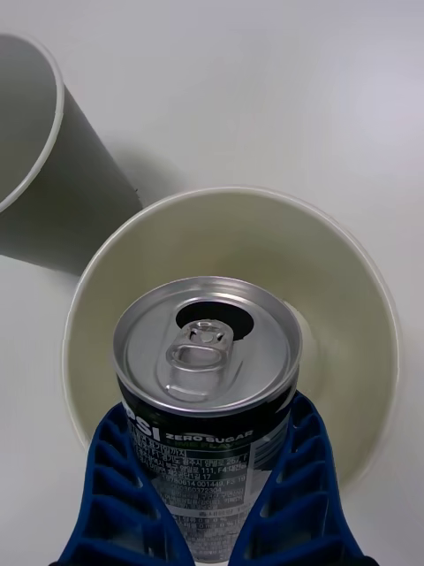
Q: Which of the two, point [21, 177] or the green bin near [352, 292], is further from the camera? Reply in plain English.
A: It's point [21, 177].
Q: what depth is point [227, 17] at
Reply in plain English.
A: 55.9 cm, roughly.
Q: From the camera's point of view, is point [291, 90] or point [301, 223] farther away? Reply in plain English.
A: It would be point [291, 90].
